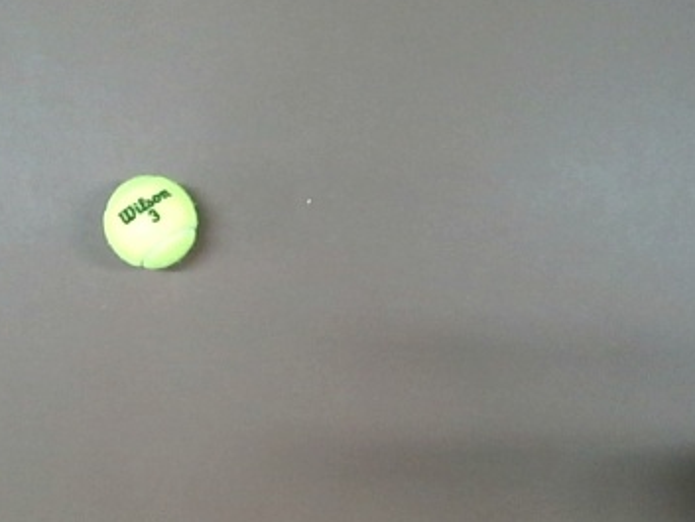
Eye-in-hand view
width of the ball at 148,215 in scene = 6.7cm
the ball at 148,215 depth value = 54.2cm
